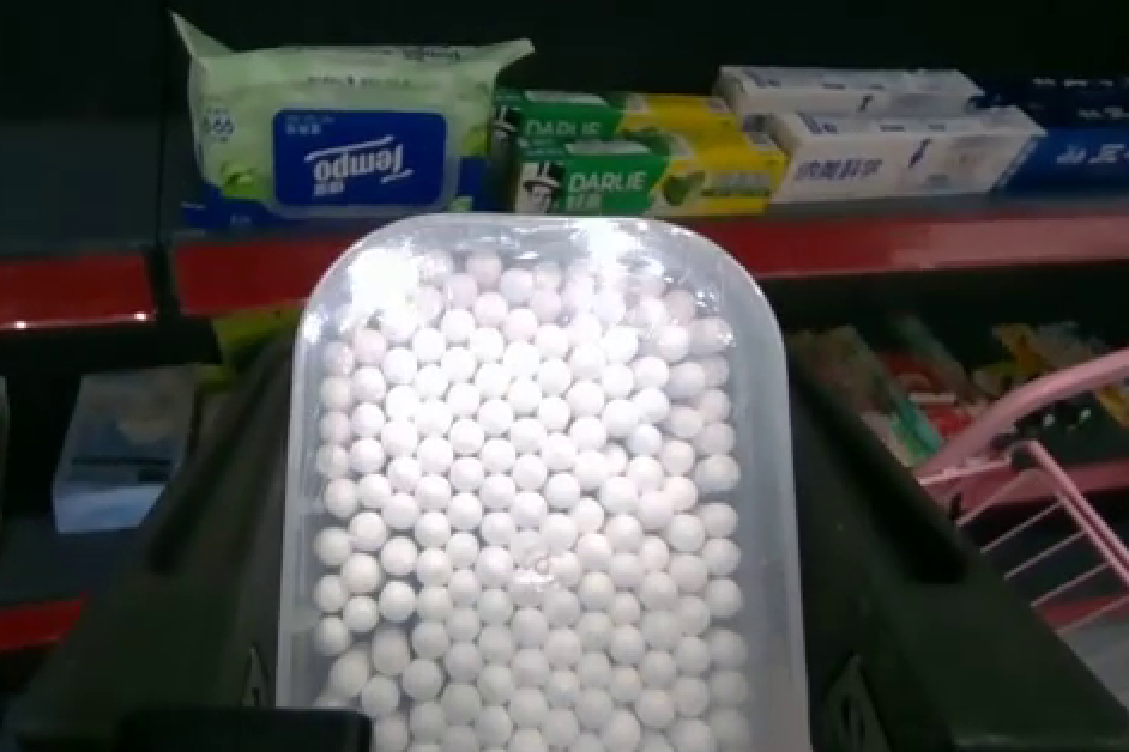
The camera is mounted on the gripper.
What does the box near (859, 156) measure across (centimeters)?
5.6 cm

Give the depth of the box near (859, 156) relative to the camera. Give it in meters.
0.544 m

